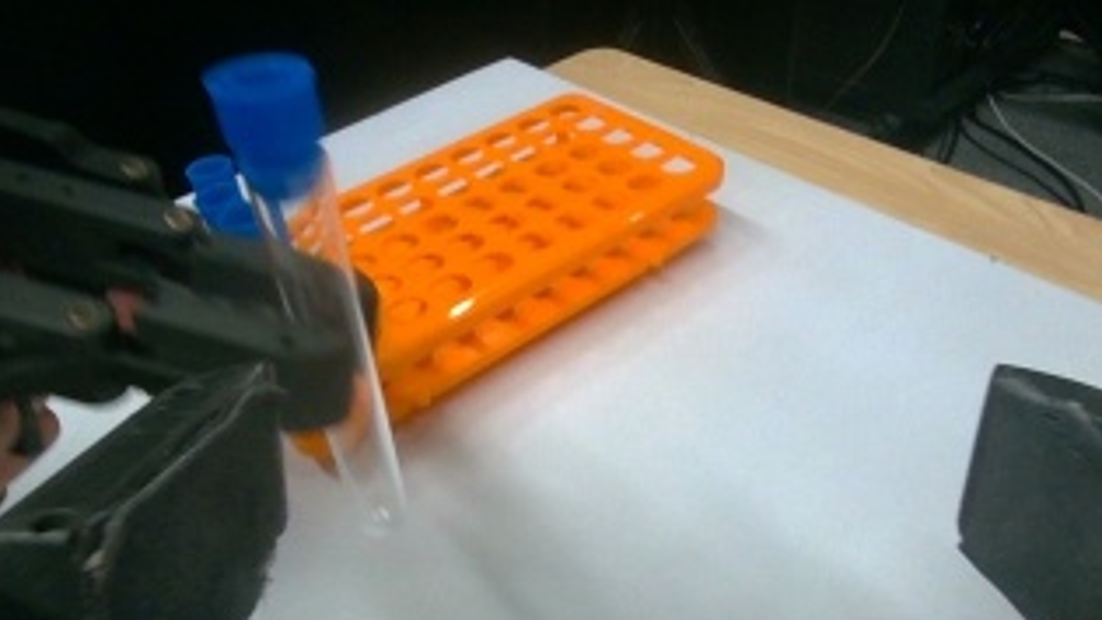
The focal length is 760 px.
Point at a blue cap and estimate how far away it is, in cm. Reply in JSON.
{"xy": [260, 85], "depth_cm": 11.6}
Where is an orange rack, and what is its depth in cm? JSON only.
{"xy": [505, 229], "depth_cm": 35.8}
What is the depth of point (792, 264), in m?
0.384
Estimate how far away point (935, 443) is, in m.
0.296
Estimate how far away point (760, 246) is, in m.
0.398
